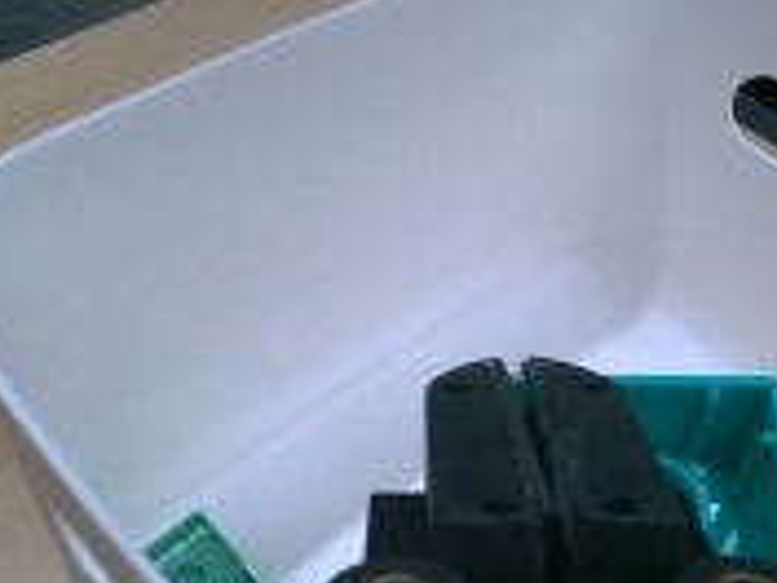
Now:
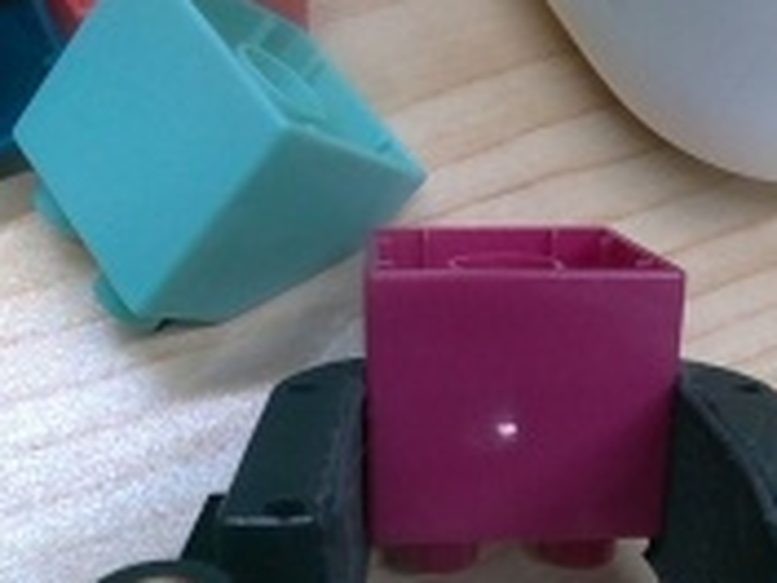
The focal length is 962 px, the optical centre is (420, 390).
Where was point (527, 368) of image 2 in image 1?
out of view
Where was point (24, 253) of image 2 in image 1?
out of view
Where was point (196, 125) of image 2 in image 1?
out of view
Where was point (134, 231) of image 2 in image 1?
out of view
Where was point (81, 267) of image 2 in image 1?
out of view
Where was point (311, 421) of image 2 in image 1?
on the gripper
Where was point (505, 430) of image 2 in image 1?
out of view
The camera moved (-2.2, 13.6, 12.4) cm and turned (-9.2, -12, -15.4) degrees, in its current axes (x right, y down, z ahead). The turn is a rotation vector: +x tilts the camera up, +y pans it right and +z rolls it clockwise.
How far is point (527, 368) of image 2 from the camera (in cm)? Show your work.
Match in image 1: out of view, so can't triangulate
Depth: about 8.7 cm
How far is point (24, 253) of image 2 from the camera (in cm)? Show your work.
Match in image 1: out of view, so can't triangulate
Depth: about 12.4 cm
